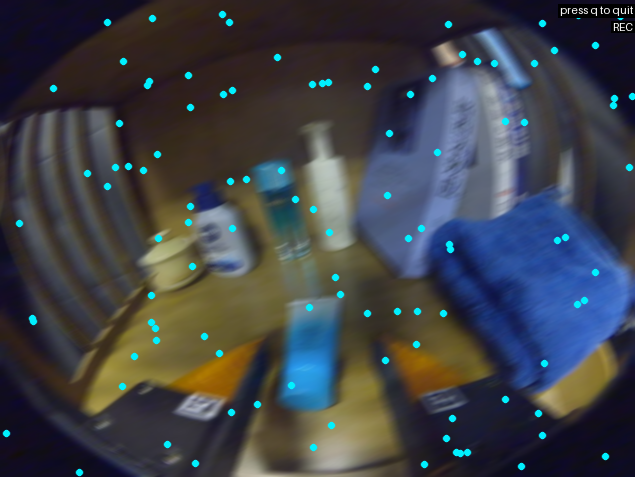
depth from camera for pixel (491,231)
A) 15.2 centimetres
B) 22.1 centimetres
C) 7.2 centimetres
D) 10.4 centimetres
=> A
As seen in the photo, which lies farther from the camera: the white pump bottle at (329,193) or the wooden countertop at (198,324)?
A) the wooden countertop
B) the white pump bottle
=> B
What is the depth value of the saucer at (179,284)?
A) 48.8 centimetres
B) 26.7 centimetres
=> B
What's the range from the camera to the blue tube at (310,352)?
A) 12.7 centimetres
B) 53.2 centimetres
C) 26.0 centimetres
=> A
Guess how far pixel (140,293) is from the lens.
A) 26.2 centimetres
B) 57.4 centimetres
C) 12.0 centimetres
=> A
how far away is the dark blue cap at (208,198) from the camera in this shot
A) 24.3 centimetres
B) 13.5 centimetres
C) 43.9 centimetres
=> A
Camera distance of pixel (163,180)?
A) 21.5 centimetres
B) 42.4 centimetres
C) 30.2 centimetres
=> C
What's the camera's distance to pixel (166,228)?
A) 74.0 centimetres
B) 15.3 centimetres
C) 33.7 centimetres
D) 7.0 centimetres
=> C
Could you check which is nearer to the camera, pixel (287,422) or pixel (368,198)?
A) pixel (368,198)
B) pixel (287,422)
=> B
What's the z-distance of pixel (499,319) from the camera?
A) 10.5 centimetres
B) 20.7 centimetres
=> A
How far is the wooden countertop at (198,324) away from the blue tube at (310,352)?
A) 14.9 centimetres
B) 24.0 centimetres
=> A
